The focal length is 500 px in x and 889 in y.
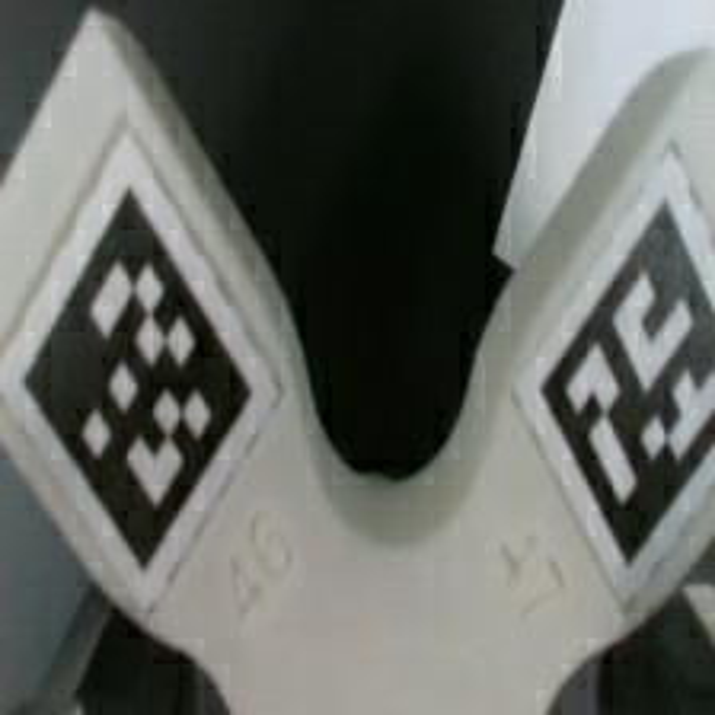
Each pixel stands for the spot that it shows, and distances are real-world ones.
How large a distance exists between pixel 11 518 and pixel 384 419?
8.0 centimetres

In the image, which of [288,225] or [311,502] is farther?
[288,225]

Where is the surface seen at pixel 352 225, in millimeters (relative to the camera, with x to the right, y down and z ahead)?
(-2, -14, 101)

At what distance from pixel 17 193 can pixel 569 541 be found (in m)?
0.069

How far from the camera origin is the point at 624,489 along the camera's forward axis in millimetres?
62

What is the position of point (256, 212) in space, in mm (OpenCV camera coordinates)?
(-21, -16, 101)

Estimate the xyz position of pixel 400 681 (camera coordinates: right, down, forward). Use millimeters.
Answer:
(5, 25, 68)

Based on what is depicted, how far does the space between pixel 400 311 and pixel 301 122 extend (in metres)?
0.029

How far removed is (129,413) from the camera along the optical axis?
0.200ft

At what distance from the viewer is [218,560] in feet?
0.212

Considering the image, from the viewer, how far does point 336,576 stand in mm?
65

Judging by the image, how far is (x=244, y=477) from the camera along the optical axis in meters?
0.063

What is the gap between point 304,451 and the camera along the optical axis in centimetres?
6.2

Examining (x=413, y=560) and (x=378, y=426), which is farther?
(x=378, y=426)

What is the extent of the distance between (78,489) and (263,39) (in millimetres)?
57

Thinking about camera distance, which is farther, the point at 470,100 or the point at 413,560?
the point at 470,100

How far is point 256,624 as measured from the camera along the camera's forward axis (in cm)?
6.6

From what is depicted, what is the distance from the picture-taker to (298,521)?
6.4 cm

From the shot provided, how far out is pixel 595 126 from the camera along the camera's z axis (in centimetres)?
10.1

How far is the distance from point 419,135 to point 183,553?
6.2cm
